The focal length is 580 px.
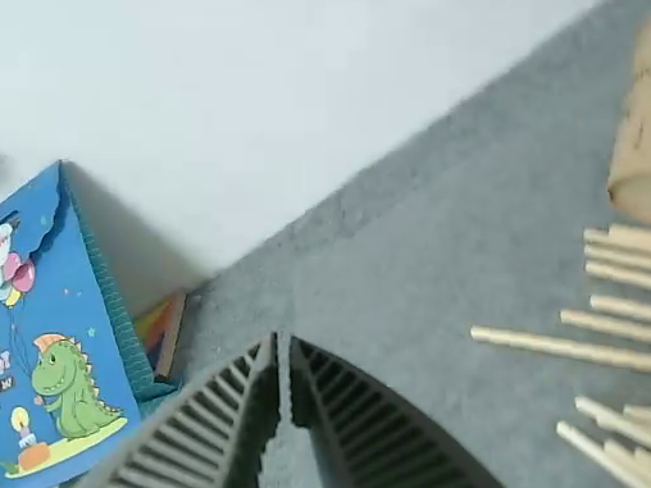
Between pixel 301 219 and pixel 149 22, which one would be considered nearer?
pixel 149 22

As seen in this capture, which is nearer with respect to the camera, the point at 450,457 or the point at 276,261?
the point at 450,457

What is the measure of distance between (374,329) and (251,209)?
0.753 feet

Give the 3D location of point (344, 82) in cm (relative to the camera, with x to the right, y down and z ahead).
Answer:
(1.6, -13.9, 50.2)

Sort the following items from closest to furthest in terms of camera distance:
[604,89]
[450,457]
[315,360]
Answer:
[450,457]
[315,360]
[604,89]

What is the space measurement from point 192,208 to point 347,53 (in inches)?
8.29

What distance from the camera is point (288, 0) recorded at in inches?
18.22

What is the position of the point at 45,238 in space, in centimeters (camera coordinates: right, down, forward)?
(-24.6, -0.4, 51.0)

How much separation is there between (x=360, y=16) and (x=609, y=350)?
319 millimetres

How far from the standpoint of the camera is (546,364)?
30.1cm

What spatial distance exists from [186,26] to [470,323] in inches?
12.56

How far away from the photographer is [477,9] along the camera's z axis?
0.469 meters

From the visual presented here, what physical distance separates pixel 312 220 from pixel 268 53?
0.151 metres

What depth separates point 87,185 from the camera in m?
0.543

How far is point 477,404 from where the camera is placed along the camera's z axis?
310 millimetres

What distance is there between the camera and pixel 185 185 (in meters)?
0.553

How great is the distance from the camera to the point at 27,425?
0.498 metres

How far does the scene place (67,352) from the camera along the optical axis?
487 mm

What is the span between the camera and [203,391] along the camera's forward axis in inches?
4.17

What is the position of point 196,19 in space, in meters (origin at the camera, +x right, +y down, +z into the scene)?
(-0.102, -0.178, 0.464)

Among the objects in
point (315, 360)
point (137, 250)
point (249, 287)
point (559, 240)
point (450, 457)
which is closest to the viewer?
point (450, 457)

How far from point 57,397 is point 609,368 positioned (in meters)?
0.424

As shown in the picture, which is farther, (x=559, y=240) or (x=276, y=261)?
(x=276, y=261)
